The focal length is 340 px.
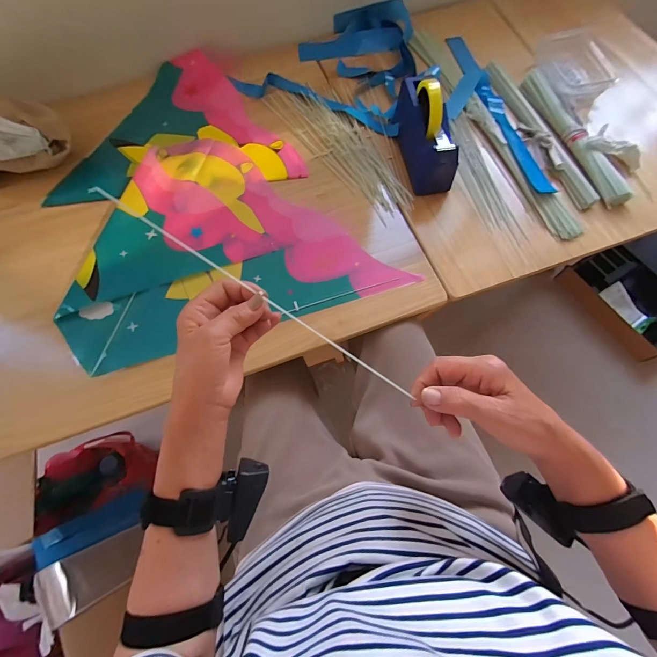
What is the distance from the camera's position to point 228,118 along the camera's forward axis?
74.8 centimetres

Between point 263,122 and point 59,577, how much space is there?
94.7 centimetres

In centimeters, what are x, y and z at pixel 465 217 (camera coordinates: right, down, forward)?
(25.6, -20.8, 63.1)

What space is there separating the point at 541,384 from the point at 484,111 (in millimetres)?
939

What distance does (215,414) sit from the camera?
29.5 cm

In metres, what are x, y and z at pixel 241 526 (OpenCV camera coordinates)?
(-0.085, 0.195, 0.331)

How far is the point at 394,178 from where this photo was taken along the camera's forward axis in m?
0.662

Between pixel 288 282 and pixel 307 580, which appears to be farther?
pixel 288 282

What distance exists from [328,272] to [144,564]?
0.456 m

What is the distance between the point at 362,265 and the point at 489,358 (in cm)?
33.5

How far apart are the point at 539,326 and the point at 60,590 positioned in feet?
4.631

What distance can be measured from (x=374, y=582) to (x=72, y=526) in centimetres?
65.1

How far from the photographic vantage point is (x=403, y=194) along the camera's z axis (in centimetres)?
64.7

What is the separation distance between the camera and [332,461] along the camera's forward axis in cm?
46.2

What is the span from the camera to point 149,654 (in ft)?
0.811

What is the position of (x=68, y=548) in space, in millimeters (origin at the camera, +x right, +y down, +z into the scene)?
(-472, 400, 611)

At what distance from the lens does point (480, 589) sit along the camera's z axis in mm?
244

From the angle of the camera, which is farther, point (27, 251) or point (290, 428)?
point (27, 251)

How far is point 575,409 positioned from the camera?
115.6 cm

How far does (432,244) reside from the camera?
2.002 feet

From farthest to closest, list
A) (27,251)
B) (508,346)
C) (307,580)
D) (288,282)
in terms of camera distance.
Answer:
(508,346) → (27,251) → (288,282) → (307,580)

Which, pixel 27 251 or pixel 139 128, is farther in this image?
pixel 139 128

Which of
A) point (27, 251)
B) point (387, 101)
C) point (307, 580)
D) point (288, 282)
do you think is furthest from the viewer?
point (387, 101)
